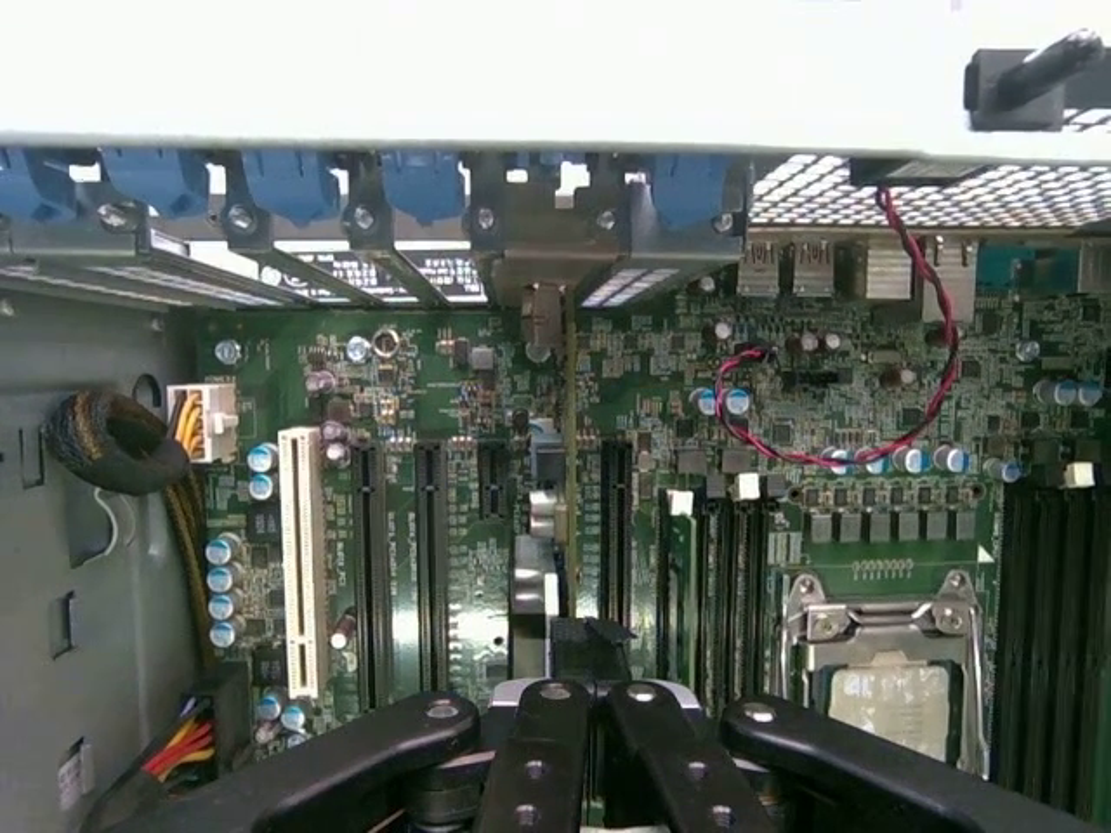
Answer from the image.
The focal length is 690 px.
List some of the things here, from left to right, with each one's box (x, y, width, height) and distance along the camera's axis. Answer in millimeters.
- black braided cable bundle: [45, 390, 144, 106]; 163 mm
- blue plastic clip: [101, 148, 109, 71]; 102 mm
- blue plastic clip: [241, 149, 99, 77]; 103 mm
- blue silver capacitor: [247, 443, 32, 31]; 218 mm
- blue silver capacitor: [248, 474, 28, 28]; 219 mm
- white PCI slot: [278, 427, 52, 271]; 215 mm
- black memory slot: [352, 444, 40, 264]; 227 mm
- blue plastic clip: [380, 151, 85, 75]; 105 mm
- black memory slot: [413, 441, 35, 250]; 227 mm
- black memory slot: [477, 439, 33, 80]; 227 mm
- black memory slot: [599, 439, 33, 187]; 233 mm
- blue plastic clip: [648, 154, 85, 73]; 106 mm
- black memory slot: [656, 489, 18, 190]; 235 mm
- blue silver capacitor: [724, 389, 28, 27]; 229 mm
- blue silver capacitor: [932, 444, 37, 30]; 232 mm
- blue silver capacitor: [983, 458, 39, 26]; 235 mm
- blue silver capacitor: [1033, 378, 45, 28]; 238 mm
- blue silver capacitor: [1076, 382, 28, 26]; 238 mm

